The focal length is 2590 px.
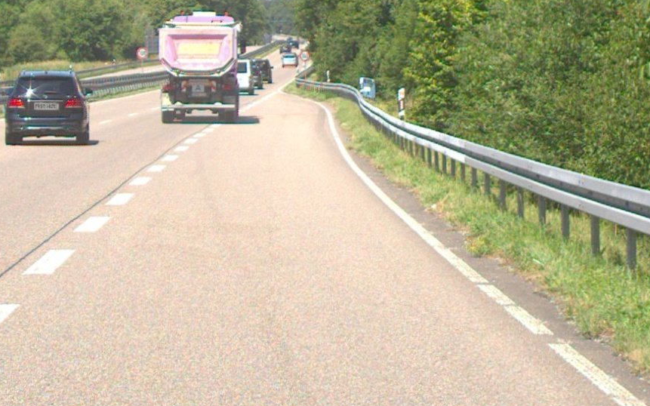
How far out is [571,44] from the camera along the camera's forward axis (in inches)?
1377

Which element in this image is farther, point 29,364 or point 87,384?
point 29,364

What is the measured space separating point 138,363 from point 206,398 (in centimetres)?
157

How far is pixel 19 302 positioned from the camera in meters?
18.5

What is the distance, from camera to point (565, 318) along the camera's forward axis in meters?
17.3

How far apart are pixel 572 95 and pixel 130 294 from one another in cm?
1472

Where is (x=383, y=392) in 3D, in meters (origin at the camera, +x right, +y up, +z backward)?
(0.30, -0.95, -13.19)

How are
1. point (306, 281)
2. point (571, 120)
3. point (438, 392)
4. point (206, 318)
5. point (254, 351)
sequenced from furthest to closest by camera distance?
point (571, 120)
point (306, 281)
point (206, 318)
point (254, 351)
point (438, 392)

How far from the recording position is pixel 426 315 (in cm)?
1763

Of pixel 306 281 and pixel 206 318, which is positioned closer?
pixel 206 318

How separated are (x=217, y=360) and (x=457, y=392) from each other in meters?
1.91

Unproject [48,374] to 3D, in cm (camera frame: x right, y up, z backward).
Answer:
(-148, -92, -1386)

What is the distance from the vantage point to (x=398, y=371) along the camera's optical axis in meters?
14.2

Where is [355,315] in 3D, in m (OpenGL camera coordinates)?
(0.20, -0.75, -17.67)

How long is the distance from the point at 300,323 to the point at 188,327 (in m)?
0.80

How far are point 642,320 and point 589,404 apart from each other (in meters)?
3.34

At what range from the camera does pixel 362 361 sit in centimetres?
1466

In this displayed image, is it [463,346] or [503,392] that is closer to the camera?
[503,392]

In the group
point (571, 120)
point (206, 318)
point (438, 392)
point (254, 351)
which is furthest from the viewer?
point (571, 120)

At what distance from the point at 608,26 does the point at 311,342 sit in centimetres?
1809

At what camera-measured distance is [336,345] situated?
1559cm

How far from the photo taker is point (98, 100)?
59.1m

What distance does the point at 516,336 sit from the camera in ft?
53.3
